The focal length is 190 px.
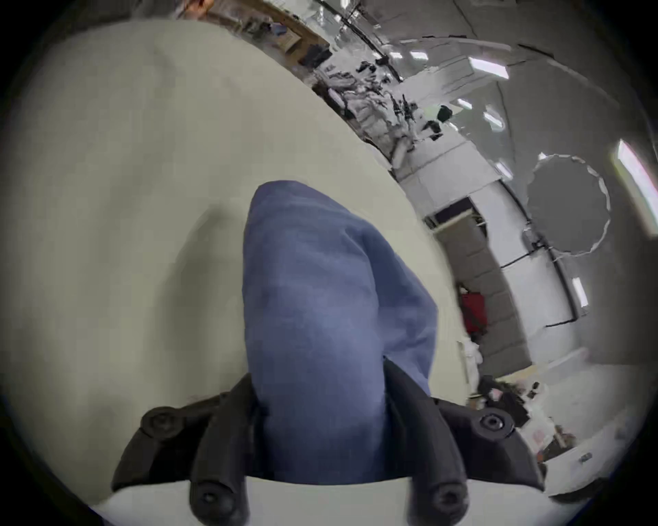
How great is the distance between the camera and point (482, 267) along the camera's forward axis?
1023 mm

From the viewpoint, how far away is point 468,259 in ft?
3.698

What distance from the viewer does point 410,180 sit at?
316.6 cm

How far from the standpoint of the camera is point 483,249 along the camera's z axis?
41.97 inches

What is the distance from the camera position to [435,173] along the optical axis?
110.47 inches

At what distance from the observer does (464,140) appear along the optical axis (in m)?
2.437

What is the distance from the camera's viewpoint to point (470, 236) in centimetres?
117.9

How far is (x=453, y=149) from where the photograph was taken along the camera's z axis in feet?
8.512

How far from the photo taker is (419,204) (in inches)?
116.04
